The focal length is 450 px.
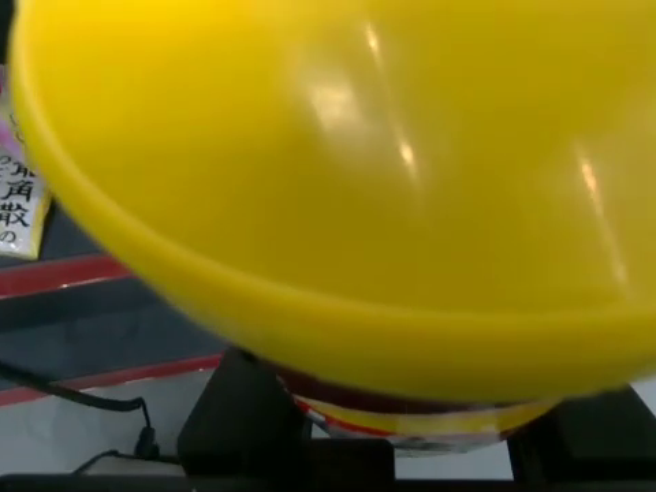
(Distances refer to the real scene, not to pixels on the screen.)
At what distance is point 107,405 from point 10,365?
0.217 m

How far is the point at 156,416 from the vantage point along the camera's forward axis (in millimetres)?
959

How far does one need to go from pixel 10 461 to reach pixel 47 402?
12.1cm

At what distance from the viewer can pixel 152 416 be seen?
960 millimetres

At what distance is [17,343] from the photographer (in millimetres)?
994

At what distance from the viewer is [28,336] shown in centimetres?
98.7

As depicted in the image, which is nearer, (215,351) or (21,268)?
(21,268)

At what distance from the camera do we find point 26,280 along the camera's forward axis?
0.635m

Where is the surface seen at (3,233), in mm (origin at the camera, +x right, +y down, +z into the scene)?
(-418, -17, 613)

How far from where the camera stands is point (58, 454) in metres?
0.957

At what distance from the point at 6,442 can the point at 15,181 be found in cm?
64.1

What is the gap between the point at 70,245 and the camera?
621mm

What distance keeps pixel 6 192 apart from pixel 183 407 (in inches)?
21.20

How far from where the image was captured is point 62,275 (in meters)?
0.635

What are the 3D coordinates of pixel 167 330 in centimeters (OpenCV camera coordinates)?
(-33.8, 17.8, 97.8)

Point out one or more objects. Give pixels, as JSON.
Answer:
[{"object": "yellow-lidded crisp can", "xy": [405, 178]}]
